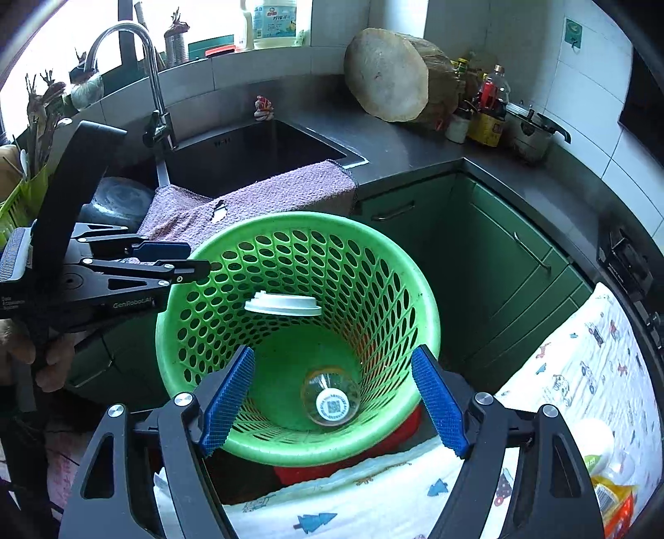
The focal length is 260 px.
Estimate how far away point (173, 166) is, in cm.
52.7
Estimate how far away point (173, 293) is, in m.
0.226
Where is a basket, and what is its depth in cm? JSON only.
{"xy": [377, 300], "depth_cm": 32.6}
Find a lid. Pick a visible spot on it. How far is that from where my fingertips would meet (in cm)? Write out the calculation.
Where the fingertips would meet: pixel (333, 352), depth ~ 12.9 cm
Lid: pixel (268, 304), depth ~ 31.7 cm
Forward = object depth - fingertip depth = 31.7 - 12.9 = 18.8 cm
Right of the fingertips ~ -8.0 cm
Down from the fingertips ~ -0.9 cm
Total distance = sqrt(forward**2 + right**2 + down**2) = sqrt(18.8**2 + (-8.0)**2 + (-0.9)**2) = 20.5 cm
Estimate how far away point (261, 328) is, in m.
0.411
